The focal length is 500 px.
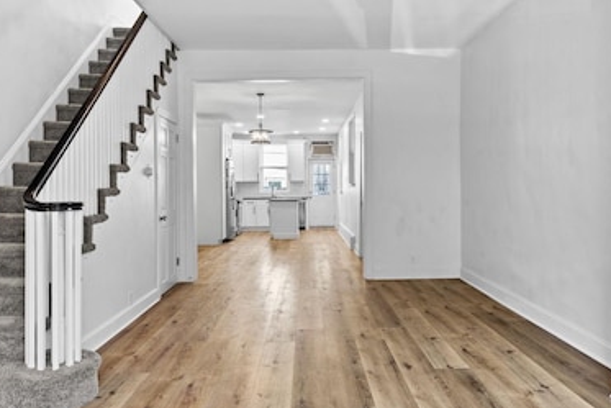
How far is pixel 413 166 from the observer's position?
600 centimetres

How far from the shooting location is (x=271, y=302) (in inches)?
198

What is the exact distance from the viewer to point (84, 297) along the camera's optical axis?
3480 mm

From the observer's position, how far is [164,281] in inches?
211

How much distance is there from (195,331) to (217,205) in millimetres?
6465

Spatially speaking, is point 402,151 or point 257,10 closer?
point 257,10

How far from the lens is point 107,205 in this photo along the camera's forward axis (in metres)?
3.89

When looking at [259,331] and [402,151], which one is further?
[402,151]

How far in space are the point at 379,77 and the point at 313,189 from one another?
839 centimetres

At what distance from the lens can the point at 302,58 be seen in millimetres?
5873

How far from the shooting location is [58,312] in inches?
107

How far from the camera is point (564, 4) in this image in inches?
140

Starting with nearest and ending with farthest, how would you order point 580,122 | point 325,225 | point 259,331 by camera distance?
1. point 580,122
2. point 259,331
3. point 325,225

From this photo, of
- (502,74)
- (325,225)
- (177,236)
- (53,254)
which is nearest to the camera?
(53,254)

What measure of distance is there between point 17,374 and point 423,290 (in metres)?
3.91

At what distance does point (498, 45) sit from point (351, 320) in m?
3.02

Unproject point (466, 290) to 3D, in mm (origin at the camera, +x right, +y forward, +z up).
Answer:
(1738, 5369, -929)

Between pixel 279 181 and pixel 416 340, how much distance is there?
34.9ft

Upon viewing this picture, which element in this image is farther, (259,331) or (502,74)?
(502,74)

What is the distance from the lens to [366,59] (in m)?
5.93

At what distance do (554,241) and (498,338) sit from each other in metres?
0.86

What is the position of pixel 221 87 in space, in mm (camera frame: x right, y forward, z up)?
(-1374, 8108, 1929)

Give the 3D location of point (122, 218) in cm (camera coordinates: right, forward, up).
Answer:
(-154, 421, -12)
